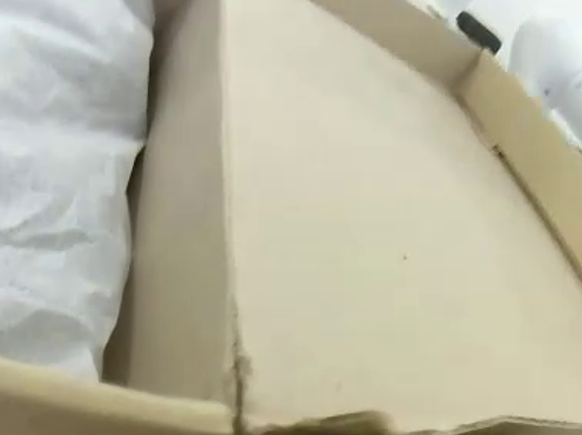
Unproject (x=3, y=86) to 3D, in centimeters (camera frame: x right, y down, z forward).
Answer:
(-9.6, -4.6, 16.9)

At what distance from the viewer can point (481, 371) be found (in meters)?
0.163

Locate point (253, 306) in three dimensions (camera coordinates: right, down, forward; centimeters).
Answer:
(-0.9, 2.1, 12.9)

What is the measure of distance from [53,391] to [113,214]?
105 mm

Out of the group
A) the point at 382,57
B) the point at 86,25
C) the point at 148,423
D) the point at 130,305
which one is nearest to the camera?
the point at 148,423

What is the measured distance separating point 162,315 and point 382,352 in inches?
2.39

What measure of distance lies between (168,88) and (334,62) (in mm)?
96

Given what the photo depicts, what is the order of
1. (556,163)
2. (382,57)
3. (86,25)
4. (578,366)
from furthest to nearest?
(382,57)
(556,163)
(86,25)
(578,366)

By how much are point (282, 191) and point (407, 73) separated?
0.254m

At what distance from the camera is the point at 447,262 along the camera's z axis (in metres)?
0.206

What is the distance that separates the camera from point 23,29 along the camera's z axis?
193mm

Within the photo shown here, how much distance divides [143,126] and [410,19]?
9.08 inches

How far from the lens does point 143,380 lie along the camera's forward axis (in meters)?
0.141

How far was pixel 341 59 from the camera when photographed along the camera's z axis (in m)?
0.311

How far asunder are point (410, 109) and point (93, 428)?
0.272 metres

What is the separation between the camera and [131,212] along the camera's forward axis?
0.713 ft

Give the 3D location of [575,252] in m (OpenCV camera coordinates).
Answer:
(0.167, 0.017, 0.301)

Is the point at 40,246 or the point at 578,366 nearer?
the point at 40,246

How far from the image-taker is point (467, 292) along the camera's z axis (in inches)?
7.77

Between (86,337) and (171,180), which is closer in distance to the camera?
(86,337)

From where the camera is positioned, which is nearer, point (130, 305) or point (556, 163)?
point (130, 305)

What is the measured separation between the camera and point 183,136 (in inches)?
7.99

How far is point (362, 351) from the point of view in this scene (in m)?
0.140
